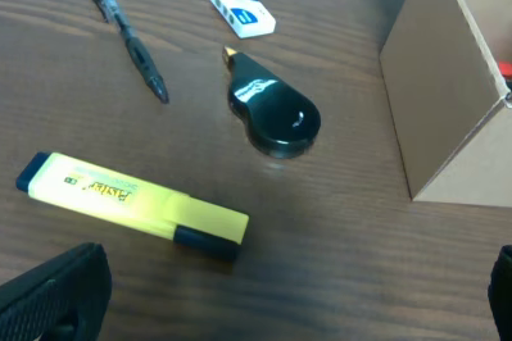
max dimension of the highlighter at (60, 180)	11.4 centimeters
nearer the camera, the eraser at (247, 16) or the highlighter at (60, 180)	the highlighter
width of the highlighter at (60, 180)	2.3 centimeters
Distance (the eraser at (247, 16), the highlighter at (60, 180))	17.3 centimeters
